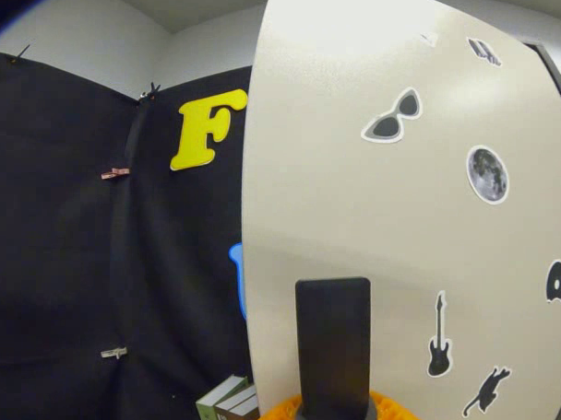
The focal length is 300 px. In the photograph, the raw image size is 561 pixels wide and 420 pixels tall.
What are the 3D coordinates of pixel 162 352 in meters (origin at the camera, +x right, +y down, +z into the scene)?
(-0.235, 0.285, 0.477)

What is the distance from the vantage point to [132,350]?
0.49 m

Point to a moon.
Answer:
(487, 174)

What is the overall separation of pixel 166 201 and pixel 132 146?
17.7 cm

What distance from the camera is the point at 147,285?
534 mm

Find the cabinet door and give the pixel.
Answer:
(405,227)

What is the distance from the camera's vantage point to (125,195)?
0.58 m

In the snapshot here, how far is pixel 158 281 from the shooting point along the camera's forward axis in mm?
521

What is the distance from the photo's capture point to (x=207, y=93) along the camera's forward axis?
55.2cm

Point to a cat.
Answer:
(488, 390)

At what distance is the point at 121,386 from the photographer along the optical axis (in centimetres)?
43.1

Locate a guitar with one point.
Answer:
[440,348]

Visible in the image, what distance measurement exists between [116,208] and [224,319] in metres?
0.36

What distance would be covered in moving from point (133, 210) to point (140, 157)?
124 millimetres

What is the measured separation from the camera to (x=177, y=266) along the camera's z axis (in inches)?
20.30

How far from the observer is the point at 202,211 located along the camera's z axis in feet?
1.74

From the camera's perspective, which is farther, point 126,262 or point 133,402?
point 126,262

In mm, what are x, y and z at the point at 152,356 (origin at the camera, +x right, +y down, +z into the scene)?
(-257, 295, 471)

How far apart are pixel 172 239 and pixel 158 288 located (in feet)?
0.35
